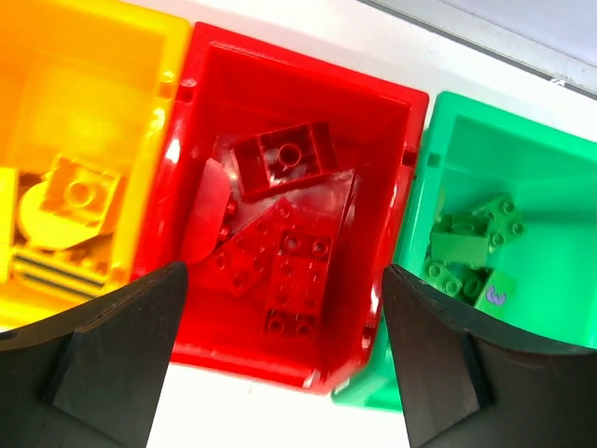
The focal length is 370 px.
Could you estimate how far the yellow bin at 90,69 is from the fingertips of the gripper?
about 7.3 inches
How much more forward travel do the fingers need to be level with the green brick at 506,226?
about 2.7 inches
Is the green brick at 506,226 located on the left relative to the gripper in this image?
no
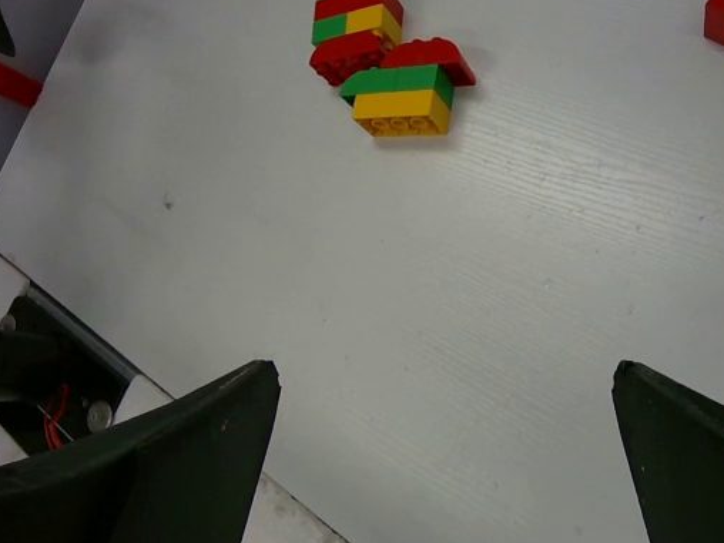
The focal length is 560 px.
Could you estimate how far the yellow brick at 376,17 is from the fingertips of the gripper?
about 13.9 inches
